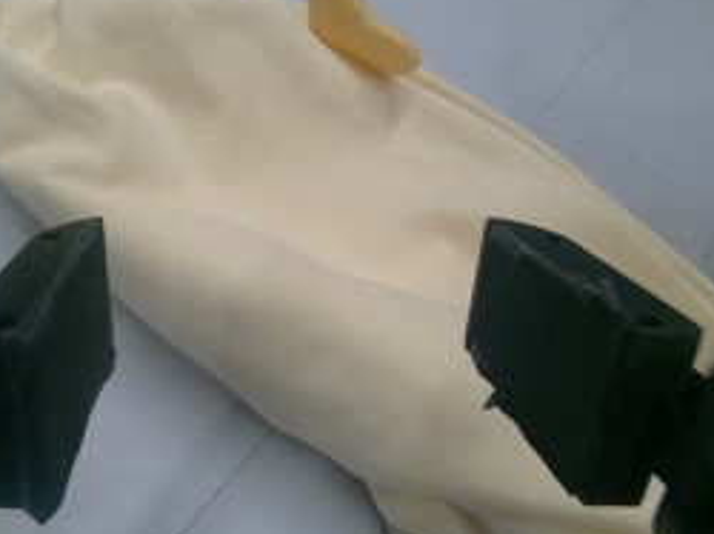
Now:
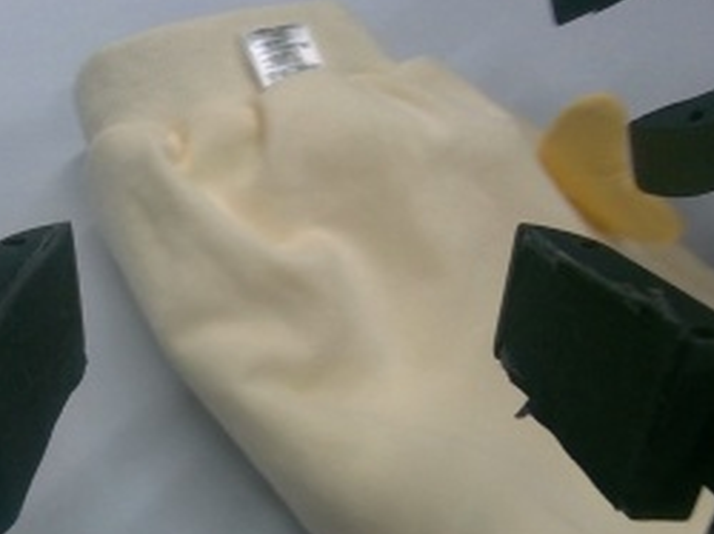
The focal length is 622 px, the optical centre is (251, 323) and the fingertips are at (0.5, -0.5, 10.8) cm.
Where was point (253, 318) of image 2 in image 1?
[61, 139]
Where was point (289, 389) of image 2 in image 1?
[89, 185]
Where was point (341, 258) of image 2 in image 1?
[136, 100]
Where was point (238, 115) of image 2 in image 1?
out of view
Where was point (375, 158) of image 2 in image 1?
[151, 19]
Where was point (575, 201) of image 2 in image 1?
[336, 48]
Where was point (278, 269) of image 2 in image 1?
[82, 106]
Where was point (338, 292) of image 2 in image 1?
[136, 124]
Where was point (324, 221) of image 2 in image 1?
[119, 74]
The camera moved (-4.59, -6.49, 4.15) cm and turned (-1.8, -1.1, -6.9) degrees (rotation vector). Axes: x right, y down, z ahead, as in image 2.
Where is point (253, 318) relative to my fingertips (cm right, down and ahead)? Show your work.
Match in image 1: (61, 139)
Lens distortion: small
Corrected for the turn = (61, 139) rotated by (1.8, 1.1, 6.9) degrees = (97, 98)
Parallax in y = 98 − 318 = -220 px
Pixels from centre = 98 − 323 = -225 px
Depth = (focal length × move down − pixels from centre × move ahead) / parallax = (622 × (-6.49) − (-225) × 4.15) / (-220) = (-4036.78 − (-933.75)) / (-220) = -3103.03 / (-220) = 14.1 cm
Right of the camera = (x − centre x) × depth / focal length = (253 − 251) × 14.1 / 622 = 0.0 cm
Down from the camera = (y − centre y) × depth / focal length = (318 − 323) × 14.1 / 622 = -0.1 cm
Offset = (right, down, depth) − fingertips = (0.0, -0.1, 14.1) − (0.5, -0.5, 10.8) = (-0.5, 0.4, 3.3) cm
Would closing now pinch that exact spot? no
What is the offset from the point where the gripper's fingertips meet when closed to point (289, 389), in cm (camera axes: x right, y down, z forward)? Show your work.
Match in image 1: (89, 185)
Lens distortion: small
Corrected for the turn = (89, 185) rotated by (1.8, 1.1, 6.9) degrees = (119, 147)
Parallax in y = 147 − 389 = -242 px
Pixels from centre = 147 − 323 = -176 px
Depth = (focal length × move down − pixels from centre × move ahead) / parallax = (622 × (-6.49) − (-176) × 4.15) / (-242) = (-4036.78 − (-730.4)) / (-242) = -3306.38 / (-242) = 13.7 cm
Right of the camera = (x − centre x) × depth / focal length = (289 − 251) × 13.7 / 622 = 0.8 cm
Down from the camera = (y − centre y) × depth / focal length = (389 − 323) × 13.7 / 622 = 1.5 cm
Offset = (right, down, depth) − fingertips = (0.8, 1.5, 13.7) − (0.5, -0.5, 10.8) = (0.3, 2.0, 2.9) cm
Would closing now pinch that exact spot? no
